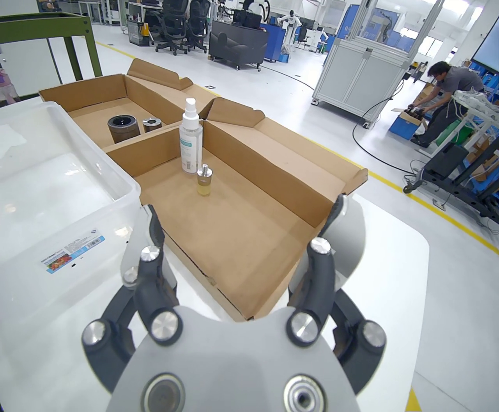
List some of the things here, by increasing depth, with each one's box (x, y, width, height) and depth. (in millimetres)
1. white spray bottle: [179, 98, 24, 76]; 319 mm
2. small glass bottle: [197, 164, 15, 32]; 327 mm
3. dark metal cylinder: [108, 115, 32, 28]; 340 mm
4. cardboard box: [105, 98, 263, 223]; 373 mm
5. dark metal cylinder: [142, 117, 20, 16]; 396 mm
6. cardboard box: [39, 59, 176, 89]; 481 mm
7. gray machine cabinet: [312, 0, 132, 128]; 2171 mm
8. blue box: [389, 113, 32, 27]; 2393 mm
9. black office chair: [156, 0, 32, 55]; 3366 mm
10. black office chair: [188, 0, 23, 53]; 3517 mm
11. blue cabinet: [260, 24, 26, 37]; 4030 mm
12. blue box: [278, 54, 11, 9]; 4894 mm
13. black office chair: [297, 25, 10, 25]; 5859 mm

